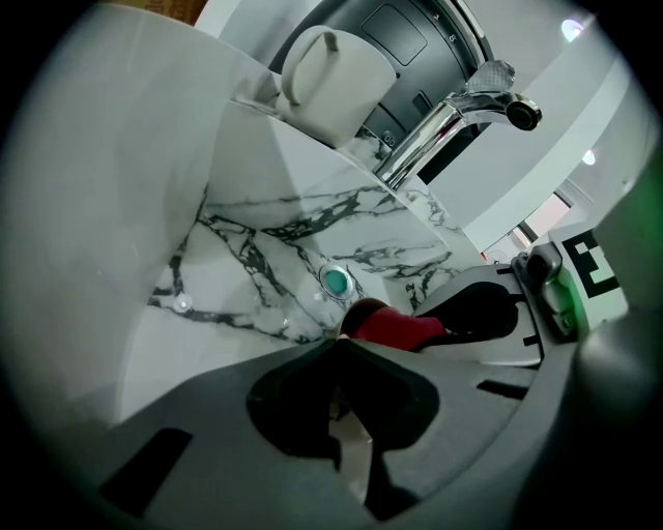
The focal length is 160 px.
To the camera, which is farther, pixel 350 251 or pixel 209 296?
pixel 350 251

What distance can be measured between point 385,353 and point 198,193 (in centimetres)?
21.3

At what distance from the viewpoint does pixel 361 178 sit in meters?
0.152

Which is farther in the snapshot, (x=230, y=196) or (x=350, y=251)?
(x=350, y=251)

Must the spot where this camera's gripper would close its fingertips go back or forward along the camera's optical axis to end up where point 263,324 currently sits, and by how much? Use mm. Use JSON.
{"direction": "forward", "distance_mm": 25}

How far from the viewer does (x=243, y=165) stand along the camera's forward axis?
0.129 m

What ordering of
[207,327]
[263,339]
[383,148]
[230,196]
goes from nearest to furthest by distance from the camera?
[207,327] < [263,339] < [230,196] < [383,148]

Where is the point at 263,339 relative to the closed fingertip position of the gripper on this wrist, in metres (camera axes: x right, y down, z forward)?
(-0.071, 0.015, 0.017)

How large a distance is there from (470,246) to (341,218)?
0.260m

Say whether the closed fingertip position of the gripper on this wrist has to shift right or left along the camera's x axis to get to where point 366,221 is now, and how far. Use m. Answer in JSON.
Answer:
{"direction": "right", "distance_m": 0.035}

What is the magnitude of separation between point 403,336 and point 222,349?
0.472ft

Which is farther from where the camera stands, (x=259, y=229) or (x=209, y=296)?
(x=259, y=229)

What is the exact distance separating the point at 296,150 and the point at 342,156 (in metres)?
0.044

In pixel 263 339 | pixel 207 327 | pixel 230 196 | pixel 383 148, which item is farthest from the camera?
pixel 383 148

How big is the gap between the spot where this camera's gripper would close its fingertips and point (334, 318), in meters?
0.078

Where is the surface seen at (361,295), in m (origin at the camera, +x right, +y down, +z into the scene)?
(0.044, 0.049, 0.239)

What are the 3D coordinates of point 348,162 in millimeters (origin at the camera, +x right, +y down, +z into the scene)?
(15, -101, 138)

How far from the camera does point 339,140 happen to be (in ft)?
0.411

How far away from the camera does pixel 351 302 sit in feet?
0.719

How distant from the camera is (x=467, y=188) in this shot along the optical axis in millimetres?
360

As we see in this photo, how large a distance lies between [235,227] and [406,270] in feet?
0.989

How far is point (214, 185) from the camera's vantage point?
0.455ft

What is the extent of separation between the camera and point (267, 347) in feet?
0.411

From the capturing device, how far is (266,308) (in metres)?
0.145

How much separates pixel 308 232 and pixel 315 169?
0.275 feet

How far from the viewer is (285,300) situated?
0.162 metres

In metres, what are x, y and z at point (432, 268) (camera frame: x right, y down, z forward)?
(0.207, 0.010, 0.294)
